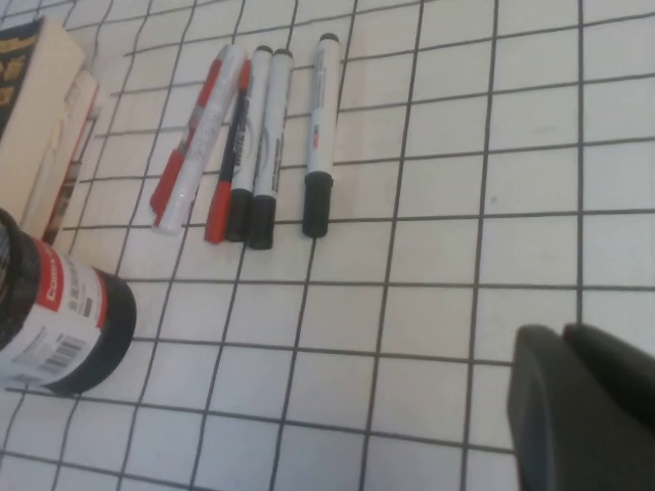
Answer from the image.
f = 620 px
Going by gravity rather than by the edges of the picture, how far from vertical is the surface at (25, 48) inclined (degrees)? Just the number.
85

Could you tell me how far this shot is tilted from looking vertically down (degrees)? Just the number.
34

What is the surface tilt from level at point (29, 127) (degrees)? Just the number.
88

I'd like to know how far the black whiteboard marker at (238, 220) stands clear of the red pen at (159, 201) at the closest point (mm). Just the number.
30

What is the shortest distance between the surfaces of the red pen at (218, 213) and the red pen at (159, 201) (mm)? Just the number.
21

